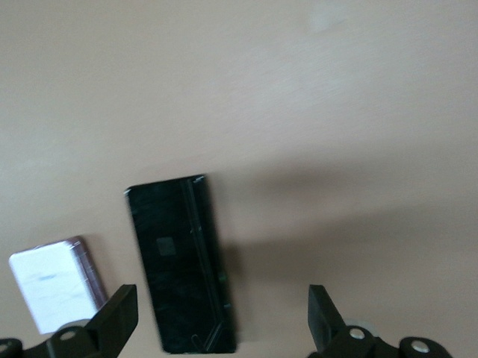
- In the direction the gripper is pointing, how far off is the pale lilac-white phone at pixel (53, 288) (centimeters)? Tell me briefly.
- It's 9.9 centimeters.
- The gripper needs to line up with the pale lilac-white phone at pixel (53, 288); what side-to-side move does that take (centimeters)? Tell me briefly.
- 16.5 centimeters to the left, approximately.
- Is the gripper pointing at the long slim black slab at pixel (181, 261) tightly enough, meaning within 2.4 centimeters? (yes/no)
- no
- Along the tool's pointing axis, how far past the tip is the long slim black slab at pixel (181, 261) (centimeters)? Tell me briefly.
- It's 7.9 centimeters.
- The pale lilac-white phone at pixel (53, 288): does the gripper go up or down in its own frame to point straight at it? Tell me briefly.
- The gripper should go down.
